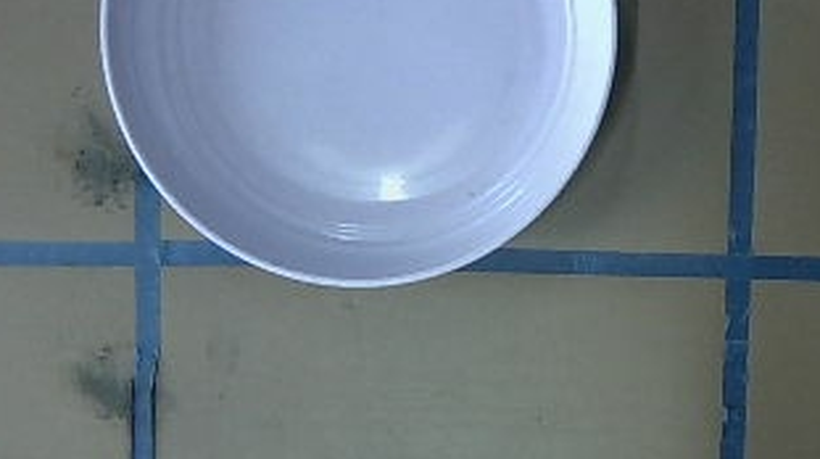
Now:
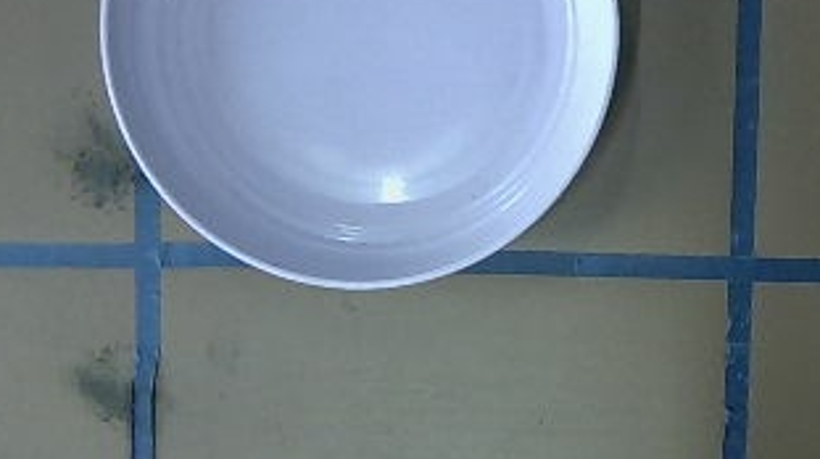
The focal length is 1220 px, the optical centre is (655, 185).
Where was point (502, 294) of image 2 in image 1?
[500, 292]
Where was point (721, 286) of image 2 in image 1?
[718, 284]
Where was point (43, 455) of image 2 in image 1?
[43, 453]
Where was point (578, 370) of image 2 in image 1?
[577, 368]
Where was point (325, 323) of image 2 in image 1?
[324, 321]
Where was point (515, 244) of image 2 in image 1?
[513, 242]
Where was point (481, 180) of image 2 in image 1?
[480, 179]
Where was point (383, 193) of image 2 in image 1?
[382, 192]
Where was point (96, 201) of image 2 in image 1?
[95, 200]
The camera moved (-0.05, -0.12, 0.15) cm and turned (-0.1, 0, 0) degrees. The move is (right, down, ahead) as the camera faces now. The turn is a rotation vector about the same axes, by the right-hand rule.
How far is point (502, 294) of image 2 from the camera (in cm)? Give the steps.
Match in image 1: (500, 292)
Lens distortion: small
Without the rotation = (500, 292) rotated by (0.1, 0, 0) degrees = (500, 290)
Parallax in y = 290 - 294 = -4 px, too small to triangulate
Depth by eye ~ 49.2 cm
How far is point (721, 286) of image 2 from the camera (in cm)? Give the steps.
Match in image 1: (718, 284)
Lens distortion: small
Without the rotation = (718, 284) rotated by (0.1, 0, 0) degrees = (718, 282)
Parallax in y = 282 - 286 = -4 px, too small to triangulate
Depth by eye ~ 49.1 cm
